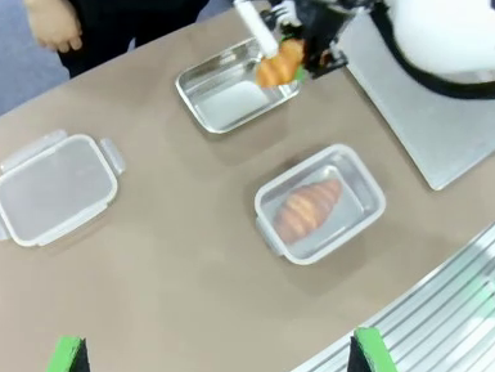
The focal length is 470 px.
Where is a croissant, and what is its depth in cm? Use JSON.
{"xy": [306, 209], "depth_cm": 69.3}
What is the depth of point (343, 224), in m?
0.740
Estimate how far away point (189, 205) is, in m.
0.725
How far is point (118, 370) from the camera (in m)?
0.653
